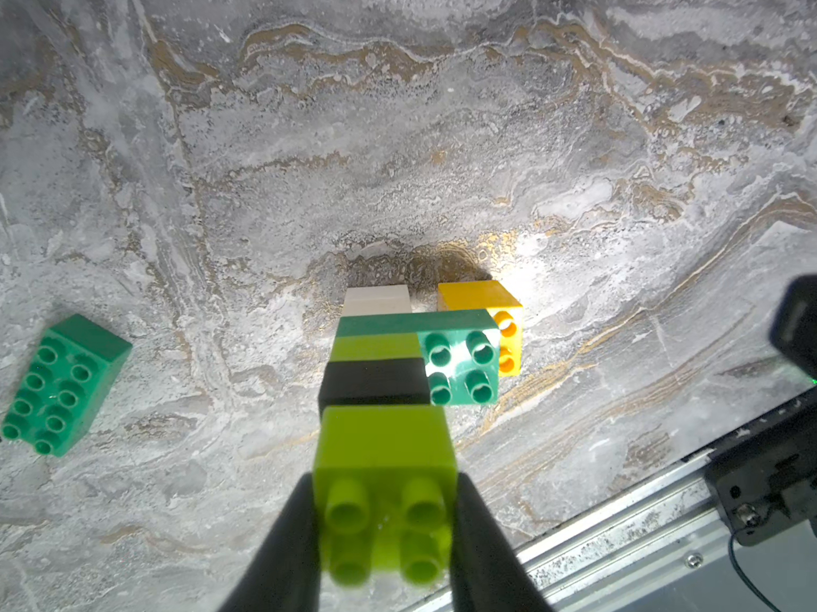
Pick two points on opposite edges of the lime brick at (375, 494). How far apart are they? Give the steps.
Physical span ≈ 2.9 cm
Edges: (314, 495), (455, 494)
Span in pixels = √((455 - 314)² + (495 - 494)²) = 141 px
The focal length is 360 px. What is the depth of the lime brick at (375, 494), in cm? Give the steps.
Depth = focal length × physical span / span in pixels = 360 × 2.9 / 141 = 7.4 cm
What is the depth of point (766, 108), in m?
0.172
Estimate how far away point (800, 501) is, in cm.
23.0
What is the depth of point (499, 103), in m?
0.166
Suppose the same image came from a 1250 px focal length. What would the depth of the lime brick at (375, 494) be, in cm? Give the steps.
Depth = focal length × physical span / span in pixels = 1250 × 2.9 / 141 = 25.7 cm
